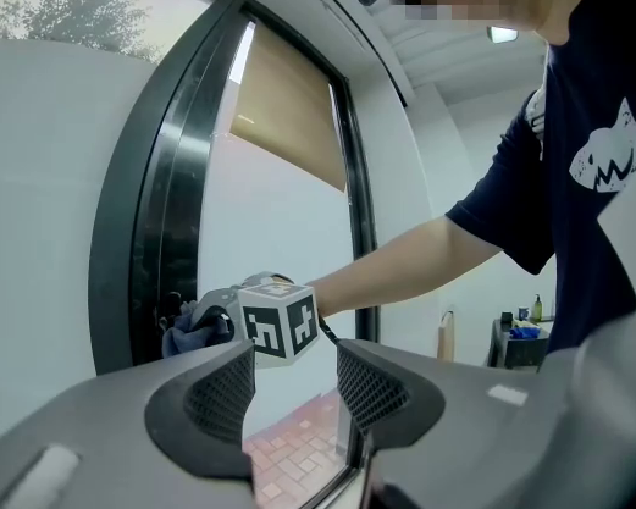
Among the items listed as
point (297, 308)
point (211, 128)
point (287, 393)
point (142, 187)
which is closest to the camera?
point (297, 308)

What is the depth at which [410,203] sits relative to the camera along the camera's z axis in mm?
831

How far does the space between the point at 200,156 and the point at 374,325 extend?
0.933 m

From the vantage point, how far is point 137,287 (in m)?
0.205

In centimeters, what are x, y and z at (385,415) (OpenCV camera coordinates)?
(3.4, 7.5, 6.9)

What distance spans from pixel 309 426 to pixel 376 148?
131.6 cm

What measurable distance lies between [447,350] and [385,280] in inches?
33.20

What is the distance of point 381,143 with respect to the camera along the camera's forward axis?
0.910 meters

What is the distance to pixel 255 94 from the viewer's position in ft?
1.532

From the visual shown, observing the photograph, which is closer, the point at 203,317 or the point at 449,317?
the point at 203,317

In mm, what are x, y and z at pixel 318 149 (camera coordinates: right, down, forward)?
(8, -431, 701)

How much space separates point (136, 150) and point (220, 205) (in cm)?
21.1

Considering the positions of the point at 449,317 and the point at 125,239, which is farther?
the point at 449,317

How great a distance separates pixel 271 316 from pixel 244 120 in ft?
1.816

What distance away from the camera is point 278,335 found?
154 millimetres

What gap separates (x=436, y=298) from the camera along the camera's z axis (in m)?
0.749

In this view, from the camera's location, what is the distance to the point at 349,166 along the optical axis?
0.918m

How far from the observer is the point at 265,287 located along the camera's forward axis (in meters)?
0.189

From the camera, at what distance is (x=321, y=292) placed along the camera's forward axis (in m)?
0.248

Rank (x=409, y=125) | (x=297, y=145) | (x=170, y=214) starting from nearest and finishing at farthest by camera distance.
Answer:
1. (x=170, y=214)
2. (x=297, y=145)
3. (x=409, y=125)

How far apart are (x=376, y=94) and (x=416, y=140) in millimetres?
469

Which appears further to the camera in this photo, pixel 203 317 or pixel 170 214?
pixel 170 214

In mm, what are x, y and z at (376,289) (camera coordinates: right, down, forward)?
(79, 47, 243)
